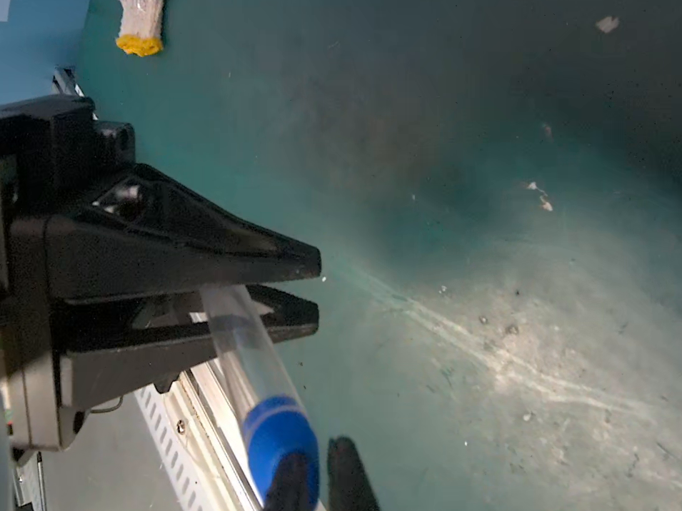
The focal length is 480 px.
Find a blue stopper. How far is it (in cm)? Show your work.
Position in the image: (274, 444)
Edge pixels: (248, 461), (318, 448)
Size in pixels = sqrt((318 - 248)^2 + (461 - 448)^2) = 71 px
True size: about 1.4 cm
Depth = focal length * true size / size in pixels = 480 * 1.4 / 71 = 9.5 cm
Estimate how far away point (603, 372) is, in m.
0.17
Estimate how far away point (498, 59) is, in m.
0.20
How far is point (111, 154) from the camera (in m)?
0.15
